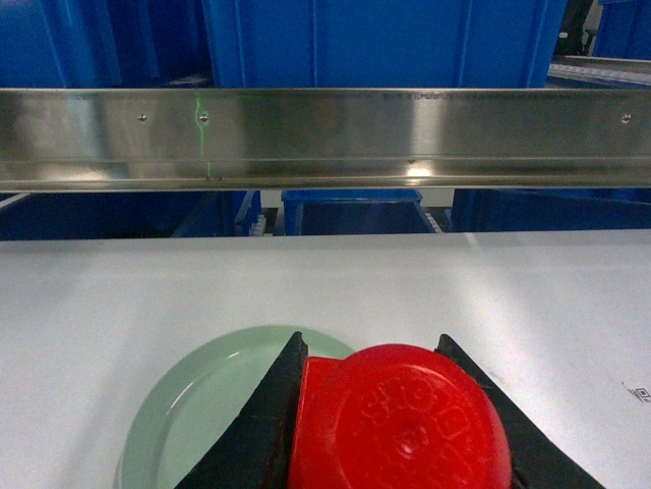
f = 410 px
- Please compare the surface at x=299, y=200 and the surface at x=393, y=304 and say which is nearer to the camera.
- The nearer one is the surface at x=393, y=304.
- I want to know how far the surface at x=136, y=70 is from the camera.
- It's 41.3 cm away.
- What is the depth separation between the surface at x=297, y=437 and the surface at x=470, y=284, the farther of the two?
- The surface at x=470, y=284 sits 36.1 cm further back.
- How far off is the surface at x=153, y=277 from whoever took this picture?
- Depth: 42.9 cm.
